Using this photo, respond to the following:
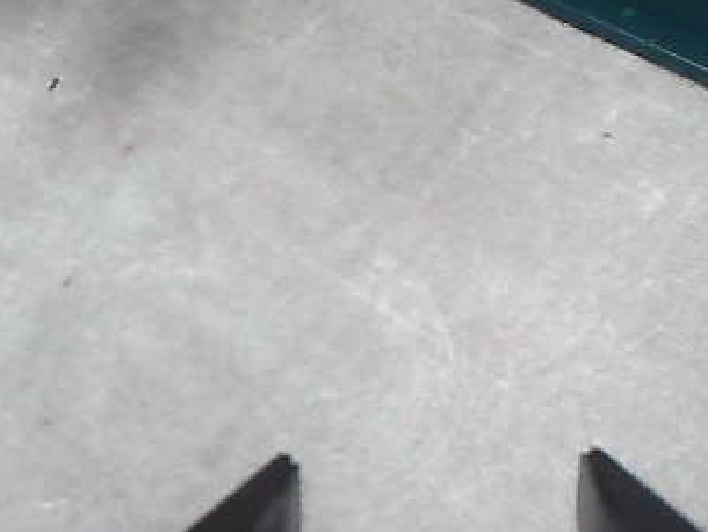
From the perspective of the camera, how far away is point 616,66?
0.32 metres

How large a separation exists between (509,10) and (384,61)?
44 millimetres

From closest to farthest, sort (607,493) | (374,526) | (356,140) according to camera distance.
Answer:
(607,493)
(374,526)
(356,140)

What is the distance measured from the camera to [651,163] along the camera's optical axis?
0.30 m

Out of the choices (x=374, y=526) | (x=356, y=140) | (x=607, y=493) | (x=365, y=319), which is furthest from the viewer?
(x=356, y=140)

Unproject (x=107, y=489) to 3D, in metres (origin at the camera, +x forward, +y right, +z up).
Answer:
(0.323, -0.073, -0.067)

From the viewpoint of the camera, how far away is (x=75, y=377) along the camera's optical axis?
0.34 m

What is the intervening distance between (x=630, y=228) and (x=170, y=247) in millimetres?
146

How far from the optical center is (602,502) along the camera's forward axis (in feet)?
0.35

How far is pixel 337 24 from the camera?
35.3 centimetres

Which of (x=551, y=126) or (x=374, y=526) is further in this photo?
(x=551, y=126)

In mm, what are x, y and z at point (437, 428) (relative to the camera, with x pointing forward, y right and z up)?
(298, 24, -46)

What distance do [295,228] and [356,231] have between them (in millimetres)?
20

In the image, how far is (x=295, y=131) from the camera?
0.34 meters

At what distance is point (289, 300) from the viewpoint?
0.33 meters

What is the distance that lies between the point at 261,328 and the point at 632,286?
0.370 ft

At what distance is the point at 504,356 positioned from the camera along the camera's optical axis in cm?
29.8

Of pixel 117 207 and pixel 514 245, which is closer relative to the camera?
pixel 514 245

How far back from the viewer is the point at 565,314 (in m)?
0.30

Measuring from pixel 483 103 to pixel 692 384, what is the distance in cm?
10.9

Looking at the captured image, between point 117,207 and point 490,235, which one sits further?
point 117,207

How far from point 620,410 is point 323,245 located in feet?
0.34

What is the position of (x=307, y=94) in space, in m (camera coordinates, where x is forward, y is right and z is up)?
(0.348, -0.015, 0.057)
